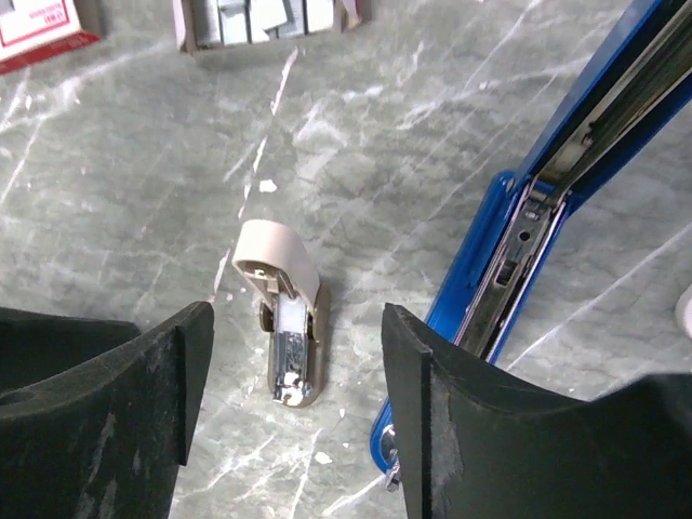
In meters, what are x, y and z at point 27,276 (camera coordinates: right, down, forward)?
(-0.187, 0.010, 0.261)

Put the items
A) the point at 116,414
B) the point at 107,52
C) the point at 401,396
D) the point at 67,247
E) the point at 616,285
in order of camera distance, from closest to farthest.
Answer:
the point at 116,414 < the point at 401,396 < the point at 616,285 < the point at 107,52 < the point at 67,247

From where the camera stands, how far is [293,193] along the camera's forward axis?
8.79 inches

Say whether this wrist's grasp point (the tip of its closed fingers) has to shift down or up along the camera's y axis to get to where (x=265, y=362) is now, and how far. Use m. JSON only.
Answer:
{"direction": "down", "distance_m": 0.036}

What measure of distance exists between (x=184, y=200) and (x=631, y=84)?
19.1cm

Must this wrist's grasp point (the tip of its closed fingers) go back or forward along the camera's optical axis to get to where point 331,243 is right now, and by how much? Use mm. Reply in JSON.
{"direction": "forward", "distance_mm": 75}

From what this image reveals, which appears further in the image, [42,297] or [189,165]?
[42,297]

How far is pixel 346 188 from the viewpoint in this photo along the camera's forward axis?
0.717 feet

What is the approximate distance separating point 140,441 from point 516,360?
0.174 m

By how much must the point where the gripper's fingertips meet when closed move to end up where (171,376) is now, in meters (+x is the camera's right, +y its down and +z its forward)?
(-0.026, 0.010, -0.039)

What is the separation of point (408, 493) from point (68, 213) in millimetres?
230

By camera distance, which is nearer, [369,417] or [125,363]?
[125,363]

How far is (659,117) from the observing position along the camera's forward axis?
132 millimetres

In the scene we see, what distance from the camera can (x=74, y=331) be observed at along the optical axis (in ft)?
0.674

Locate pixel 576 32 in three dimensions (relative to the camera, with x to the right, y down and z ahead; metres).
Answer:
(0.091, -0.090, 0.191)

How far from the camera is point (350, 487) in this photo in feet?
0.799

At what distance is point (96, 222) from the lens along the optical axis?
246mm

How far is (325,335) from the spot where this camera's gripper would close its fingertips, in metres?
0.081

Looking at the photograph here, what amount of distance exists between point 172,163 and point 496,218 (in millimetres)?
157

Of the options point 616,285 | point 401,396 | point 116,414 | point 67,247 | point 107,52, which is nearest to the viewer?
point 116,414

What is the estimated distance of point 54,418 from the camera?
0.061 metres

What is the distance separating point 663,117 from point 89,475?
0.512ft

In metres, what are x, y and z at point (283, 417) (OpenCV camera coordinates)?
(-0.033, 0.083, 0.244)

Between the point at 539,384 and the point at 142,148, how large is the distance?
223 millimetres

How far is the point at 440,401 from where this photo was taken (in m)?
0.084

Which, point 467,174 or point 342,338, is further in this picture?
point 342,338

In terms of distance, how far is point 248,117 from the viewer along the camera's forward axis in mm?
221
